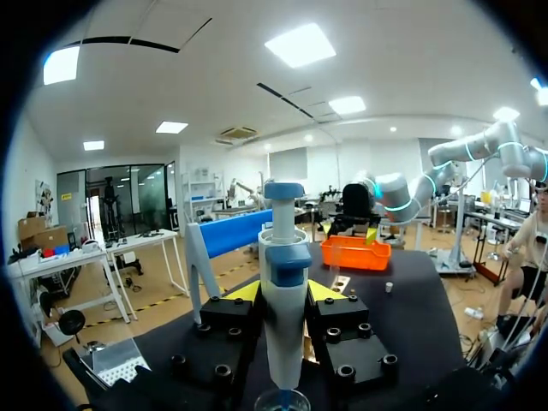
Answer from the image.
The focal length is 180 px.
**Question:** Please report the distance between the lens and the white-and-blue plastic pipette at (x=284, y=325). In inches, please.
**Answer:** 3.7 inches.

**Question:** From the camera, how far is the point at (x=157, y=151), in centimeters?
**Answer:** 435.2 centimeters.

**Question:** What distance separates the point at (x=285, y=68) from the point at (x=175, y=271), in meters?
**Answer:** 3.238 meters.

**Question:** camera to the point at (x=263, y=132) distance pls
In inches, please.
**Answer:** 172.6 inches.

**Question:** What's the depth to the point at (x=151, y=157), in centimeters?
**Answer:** 451.8 centimeters.

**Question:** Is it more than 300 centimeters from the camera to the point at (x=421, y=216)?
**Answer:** No.

